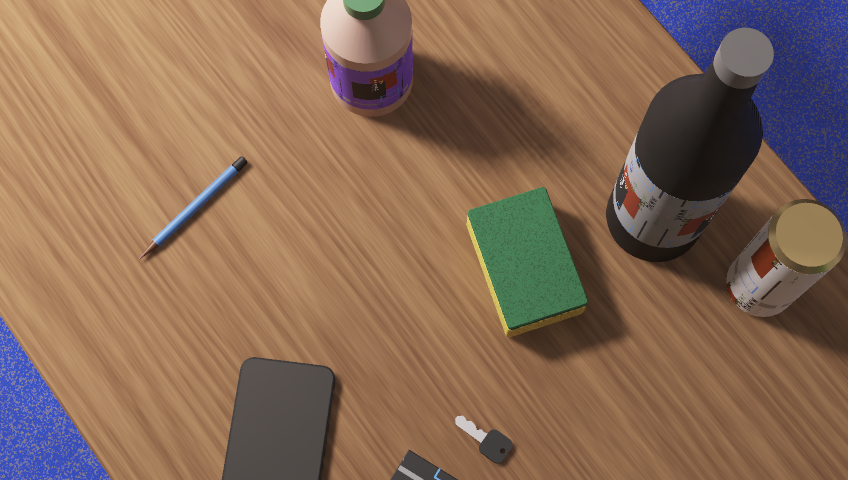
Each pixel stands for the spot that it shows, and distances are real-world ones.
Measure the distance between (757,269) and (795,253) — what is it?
0.05 meters

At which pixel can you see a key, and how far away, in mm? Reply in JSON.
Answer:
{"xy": [487, 440], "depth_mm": 953}

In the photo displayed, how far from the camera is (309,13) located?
3.470 feet

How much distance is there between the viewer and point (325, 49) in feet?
3.15

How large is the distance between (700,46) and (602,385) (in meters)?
0.96

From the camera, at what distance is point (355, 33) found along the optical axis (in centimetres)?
91.9

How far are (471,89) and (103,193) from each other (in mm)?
305

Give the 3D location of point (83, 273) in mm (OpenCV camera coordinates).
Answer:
(-264, 26, 994)

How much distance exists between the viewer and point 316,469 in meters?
0.94

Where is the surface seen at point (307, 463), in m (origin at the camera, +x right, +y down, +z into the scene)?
(-0.086, 0.164, 0.944)

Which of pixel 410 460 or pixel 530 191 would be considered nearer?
pixel 410 460

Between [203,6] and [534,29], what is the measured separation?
0.27 m

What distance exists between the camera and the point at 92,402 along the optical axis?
965mm

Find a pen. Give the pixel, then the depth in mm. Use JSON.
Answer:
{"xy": [196, 205], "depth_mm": 1002}

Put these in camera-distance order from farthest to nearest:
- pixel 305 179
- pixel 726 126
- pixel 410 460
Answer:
1. pixel 305 179
2. pixel 410 460
3. pixel 726 126

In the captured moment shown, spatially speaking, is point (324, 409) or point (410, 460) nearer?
point (410, 460)

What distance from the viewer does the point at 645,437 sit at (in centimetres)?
95.8

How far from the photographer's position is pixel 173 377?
38.21 inches

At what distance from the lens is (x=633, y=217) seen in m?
0.93
